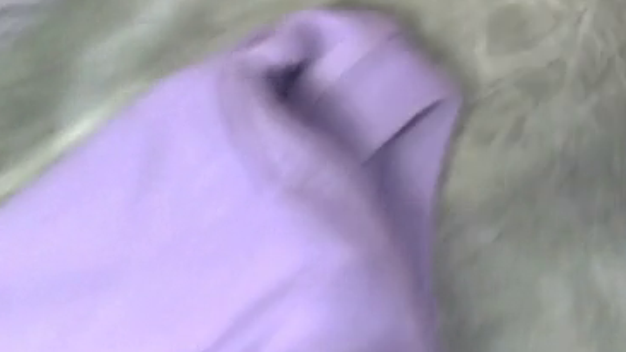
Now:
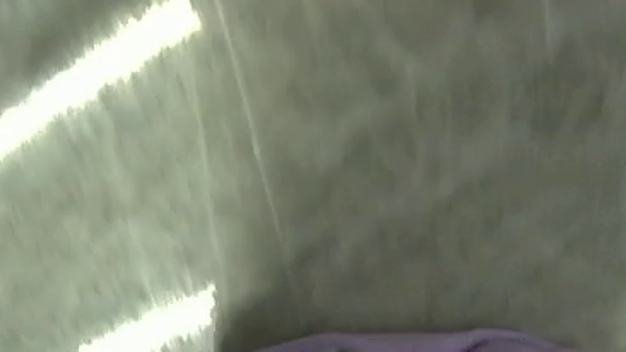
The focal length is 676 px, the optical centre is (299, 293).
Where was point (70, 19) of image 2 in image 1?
[166, 41]
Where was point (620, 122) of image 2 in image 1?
[533, 142]
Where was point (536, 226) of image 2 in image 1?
[472, 217]
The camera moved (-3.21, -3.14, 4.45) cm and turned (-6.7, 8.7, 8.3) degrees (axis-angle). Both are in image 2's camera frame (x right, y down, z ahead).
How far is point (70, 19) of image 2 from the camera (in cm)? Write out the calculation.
In image 1: (166, 41)
Lens distortion: small
Without the rotation = (166, 41) rotated by (6.7, -8.7, -8.3) degrees = (0, -36)
Disparity in x = 0 − 70 = -70 px
Pixels from centre = 0 − 299 = -299 px
Depth = (focal length × move right − pixels from centre × move ahead) / disparity = (676 × (-3.21) − (-299) × 4.45) / (-70) = (-2169.96 − (-1330.55)) / (-70) = -839.41 / (-70) = 12.0 cm
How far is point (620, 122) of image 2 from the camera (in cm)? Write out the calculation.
In image 1: (533, 142)
Lens distortion: small
Without the rotation = (533, 142) rotated by (6.7, -8.7, -8.3) degrees = (400, 39)
Disparity in x = 400 − 620 = -220 px
Pixels from centre = 400 − 299 = 101 px
Depth = (focal length × move right − pixels from centre × move ahead) / disparity = (676 × (-3.21) − 101 × 4.45) / (-220) = (-2169.96 − 449.45) / (-220) = -2619.41 / (-220) = 11.9 cm
